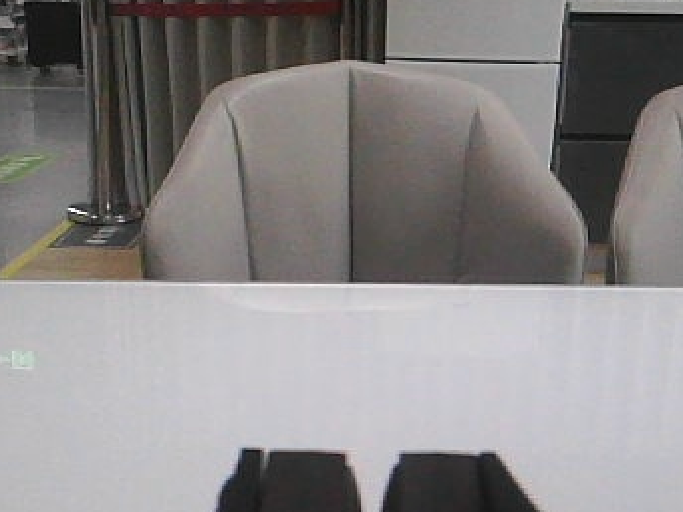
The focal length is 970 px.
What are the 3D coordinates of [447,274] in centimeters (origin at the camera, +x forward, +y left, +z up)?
(114.5, -12.6, -2.2)

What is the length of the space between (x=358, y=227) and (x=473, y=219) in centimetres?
14.3

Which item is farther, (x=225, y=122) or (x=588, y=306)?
(x=225, y=122)

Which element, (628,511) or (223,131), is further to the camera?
(223,131)

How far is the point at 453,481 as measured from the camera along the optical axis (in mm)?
105

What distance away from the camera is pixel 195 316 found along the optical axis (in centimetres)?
81.5

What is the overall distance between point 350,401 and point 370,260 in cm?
53.3

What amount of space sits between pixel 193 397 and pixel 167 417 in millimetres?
34

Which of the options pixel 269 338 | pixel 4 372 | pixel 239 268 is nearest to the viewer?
pixel 4 372

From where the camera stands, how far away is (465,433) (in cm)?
60.3

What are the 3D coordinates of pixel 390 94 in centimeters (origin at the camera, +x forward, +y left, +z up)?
(117.5, -5.9, 19.4)

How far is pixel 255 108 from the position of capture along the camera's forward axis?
3.768 ft

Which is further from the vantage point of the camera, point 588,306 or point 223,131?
point 223,131

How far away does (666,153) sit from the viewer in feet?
3.724

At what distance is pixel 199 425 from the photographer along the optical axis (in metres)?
0.618

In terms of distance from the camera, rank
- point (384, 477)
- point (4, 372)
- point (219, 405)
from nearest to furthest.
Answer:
point (384, 477)
point (219, 405)
point (4, 372)

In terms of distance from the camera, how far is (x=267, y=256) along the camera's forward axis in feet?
3.727

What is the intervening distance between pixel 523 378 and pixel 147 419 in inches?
10.32

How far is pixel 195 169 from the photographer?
42.98 inches

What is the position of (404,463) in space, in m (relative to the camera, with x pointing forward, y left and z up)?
(0.108, -0.007, -0.023)

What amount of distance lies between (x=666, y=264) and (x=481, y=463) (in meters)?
1.074

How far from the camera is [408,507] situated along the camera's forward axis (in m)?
0.100

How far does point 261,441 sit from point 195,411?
6.3cm
